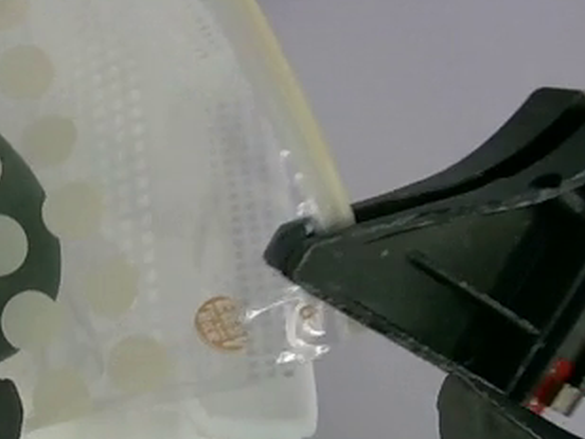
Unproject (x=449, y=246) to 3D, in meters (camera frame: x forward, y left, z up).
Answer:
(0.222, -0.045, -0.008)

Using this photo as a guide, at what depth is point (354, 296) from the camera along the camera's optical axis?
213mm

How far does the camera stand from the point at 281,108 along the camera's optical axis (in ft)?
0.672

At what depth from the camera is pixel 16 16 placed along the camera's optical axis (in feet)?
0.791

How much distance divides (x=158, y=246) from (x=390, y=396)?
0.599 meters

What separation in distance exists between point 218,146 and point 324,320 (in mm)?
58

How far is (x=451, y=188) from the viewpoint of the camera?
0.782ft

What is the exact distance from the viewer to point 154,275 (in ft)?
0.658

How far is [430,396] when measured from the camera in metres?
0.749

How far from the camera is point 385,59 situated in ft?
2.756

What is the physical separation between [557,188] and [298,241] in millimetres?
76

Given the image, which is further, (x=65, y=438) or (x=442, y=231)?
(x=65, y=438)

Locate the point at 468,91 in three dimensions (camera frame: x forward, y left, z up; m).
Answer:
(0.808, -0.181, 0.131)

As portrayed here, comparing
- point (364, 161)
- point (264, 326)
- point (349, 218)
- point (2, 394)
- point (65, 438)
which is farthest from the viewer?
point (364, 161)

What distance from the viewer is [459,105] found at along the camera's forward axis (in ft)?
2.648

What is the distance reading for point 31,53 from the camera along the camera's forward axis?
0.782 ft

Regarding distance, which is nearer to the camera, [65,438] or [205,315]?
[205,315]

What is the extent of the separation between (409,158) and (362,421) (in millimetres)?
281

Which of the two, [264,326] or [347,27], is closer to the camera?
[264,326]

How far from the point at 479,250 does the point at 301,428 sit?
1.126 ft

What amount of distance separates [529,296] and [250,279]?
0.089 metres

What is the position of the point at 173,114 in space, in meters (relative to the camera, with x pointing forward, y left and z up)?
(0.211, 0.034, 0.029)

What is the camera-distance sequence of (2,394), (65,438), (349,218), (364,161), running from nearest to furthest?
(2,394) → (349,218) → (65,438) → (364,161)
